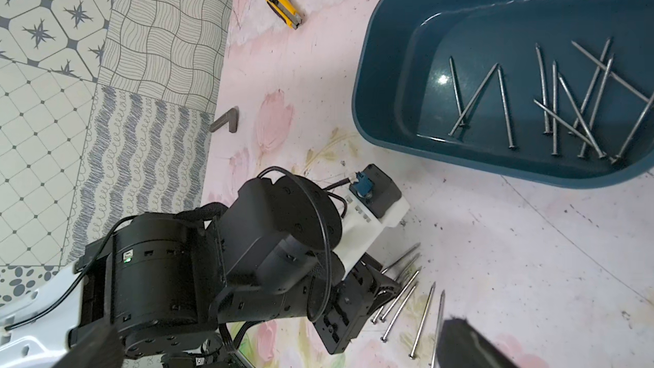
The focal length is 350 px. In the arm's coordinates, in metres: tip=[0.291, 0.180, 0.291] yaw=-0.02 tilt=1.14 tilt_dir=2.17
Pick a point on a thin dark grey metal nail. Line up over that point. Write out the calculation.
Thin dark grey metal nail: pixel (650, 101)
Spot straight below the gripper: (580, 309)
Error right in the picture ≈ 0.074 m
Error up in the picture ≈ 0.123 m
Picture right, in the arm's axes = (cos(yaw), sin(yaw)) = (cos(-0.02), sin(-0.02)) = (1.000, -0.020)
Picture up, in the arm's axes = (-sin(yaw), cos(yaw)) = (0.020, 1.000)
Move = error right × picture right + error up × picture up = 0.074 × (1.000, -0.020) + 0.123 × (0.020, 1.000) = (0.076, 0.122) m
Goal = tip + move = (0.291, 0.180) + (0.076, 0.122) = (0.367, 0.302) m
Distance to move = √(0.076² + 0.122²) = 0.144 m
Lined up before the move (within 0.02 m)? 0.144 ≥ 0.02, so no
